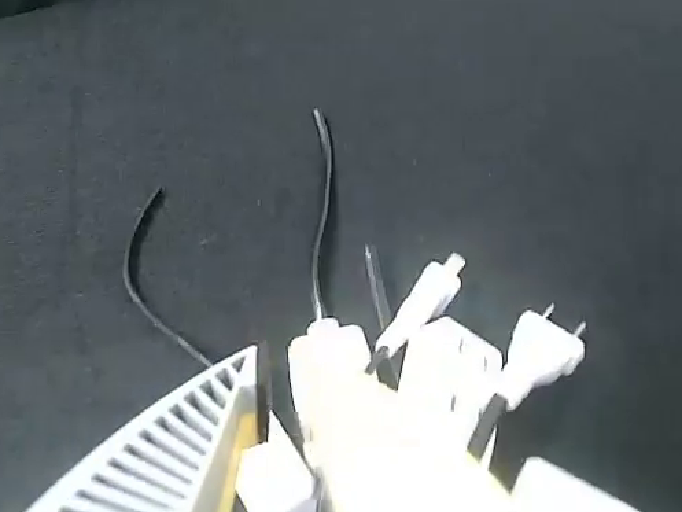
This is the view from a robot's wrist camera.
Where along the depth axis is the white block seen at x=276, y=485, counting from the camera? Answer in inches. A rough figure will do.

Approximately 7 inches.

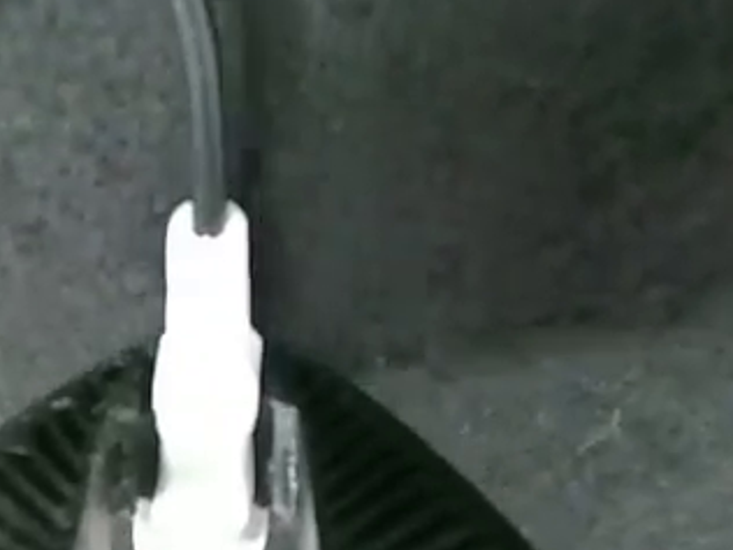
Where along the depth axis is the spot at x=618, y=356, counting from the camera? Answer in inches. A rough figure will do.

Approximately 5 inches.

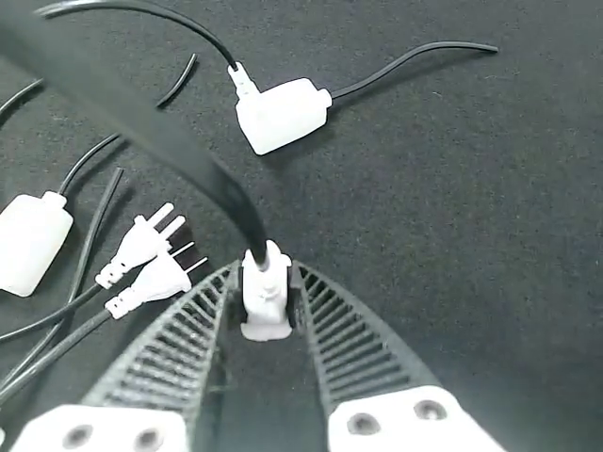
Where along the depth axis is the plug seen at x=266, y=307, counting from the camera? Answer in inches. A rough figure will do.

Approximately 5 inches.

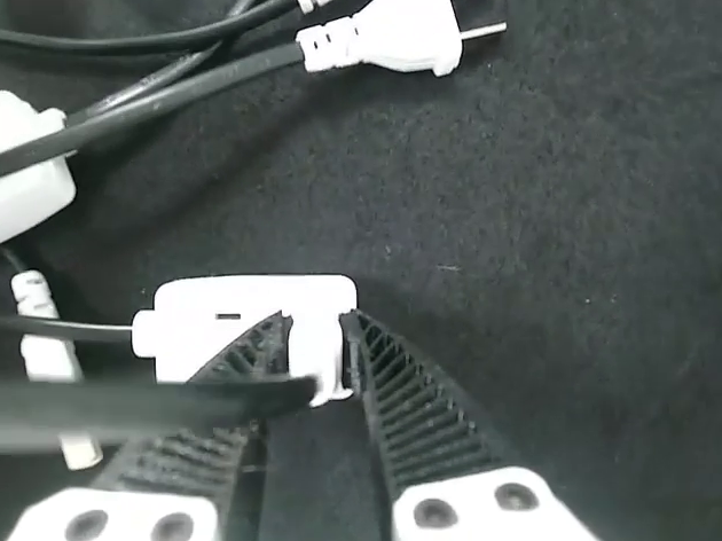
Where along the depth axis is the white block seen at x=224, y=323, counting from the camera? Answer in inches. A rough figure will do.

Approximately 5 inches.

